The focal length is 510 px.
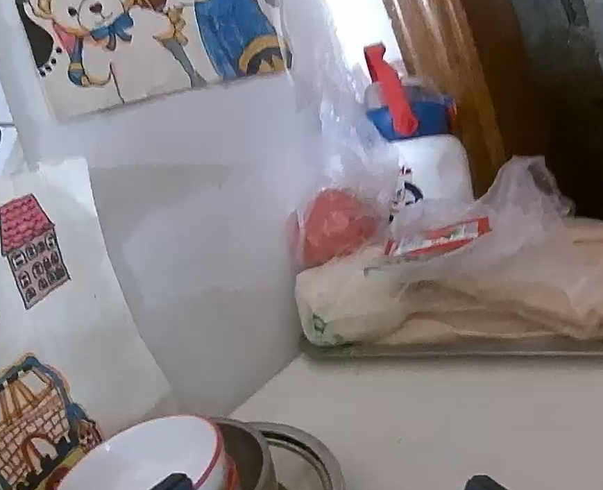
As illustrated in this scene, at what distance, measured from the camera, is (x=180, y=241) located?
372 millimetres

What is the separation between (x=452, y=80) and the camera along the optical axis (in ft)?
1.584

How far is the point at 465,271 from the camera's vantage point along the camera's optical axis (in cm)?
33.8

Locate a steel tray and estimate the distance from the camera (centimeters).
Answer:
(504, 345), 31.9 centimeters

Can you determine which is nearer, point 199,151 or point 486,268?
point 486,268

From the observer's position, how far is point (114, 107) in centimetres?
33.9

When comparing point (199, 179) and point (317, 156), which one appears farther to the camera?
point (317, 156)

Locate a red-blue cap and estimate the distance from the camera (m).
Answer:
[398, 118], 0.432 m

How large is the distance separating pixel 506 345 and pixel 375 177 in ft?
0.566

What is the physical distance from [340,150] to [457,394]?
22.6 centimetres

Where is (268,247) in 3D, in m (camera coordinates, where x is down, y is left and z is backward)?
(0.002, 0.027, -0.438)

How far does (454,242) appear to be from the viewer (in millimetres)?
357

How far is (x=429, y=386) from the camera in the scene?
0.321 meters

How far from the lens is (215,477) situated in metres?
0.183

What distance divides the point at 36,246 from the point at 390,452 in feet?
0.804

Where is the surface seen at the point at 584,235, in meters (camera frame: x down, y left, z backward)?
(-0.014, -0.191, -0.314)

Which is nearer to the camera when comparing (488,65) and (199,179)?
(199,179)

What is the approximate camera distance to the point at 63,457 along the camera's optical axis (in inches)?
10.62

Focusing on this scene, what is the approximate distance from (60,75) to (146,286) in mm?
160
